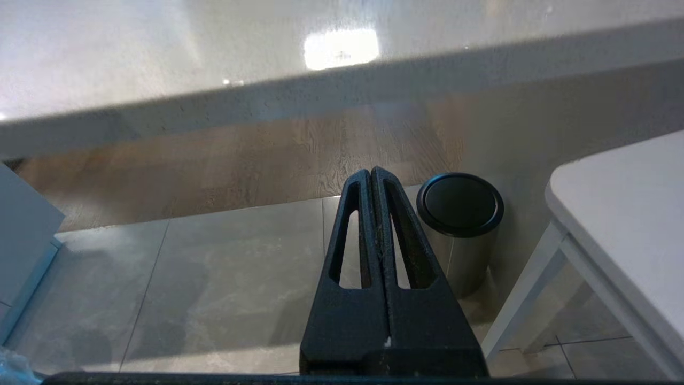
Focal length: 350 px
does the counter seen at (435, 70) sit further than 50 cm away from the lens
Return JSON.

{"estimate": false}

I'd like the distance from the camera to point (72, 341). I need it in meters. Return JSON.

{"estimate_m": 1.017}

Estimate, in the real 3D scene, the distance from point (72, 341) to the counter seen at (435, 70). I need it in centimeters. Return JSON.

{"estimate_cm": 127.4}

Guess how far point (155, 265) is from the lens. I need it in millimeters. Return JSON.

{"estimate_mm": 1161}

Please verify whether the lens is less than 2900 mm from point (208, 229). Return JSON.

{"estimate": true}

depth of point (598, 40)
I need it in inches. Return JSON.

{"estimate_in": 10.6}

